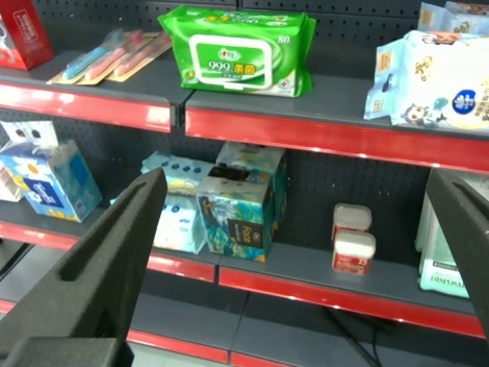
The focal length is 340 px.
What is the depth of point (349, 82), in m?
0.534
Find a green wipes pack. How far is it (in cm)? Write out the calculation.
Pixel: (239, 48)
Endpoints: (173, 46), (306, 55)
Apparent size = sqrt((306 - 173)^2 + (55 - 46)^2) = 133 px
Physical size ≈ 18.5 cm
Depth = focal length * physical size / apparent size = 340 * 18.5 / 133 = 47.3 cm
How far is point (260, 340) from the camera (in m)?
0.952
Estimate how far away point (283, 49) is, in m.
0.445
